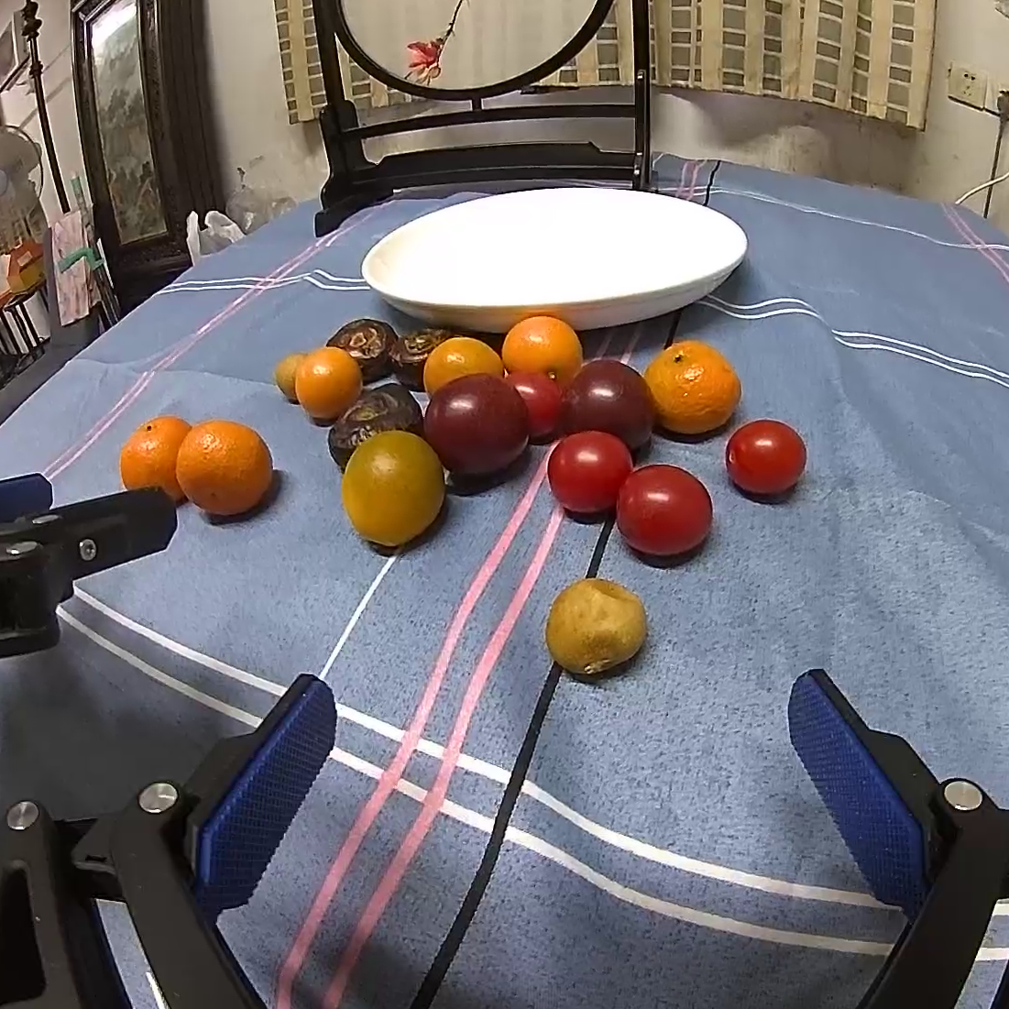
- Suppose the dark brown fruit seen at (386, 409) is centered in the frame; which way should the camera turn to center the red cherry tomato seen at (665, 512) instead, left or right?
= right
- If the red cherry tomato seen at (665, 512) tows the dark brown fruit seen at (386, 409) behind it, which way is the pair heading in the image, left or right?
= right
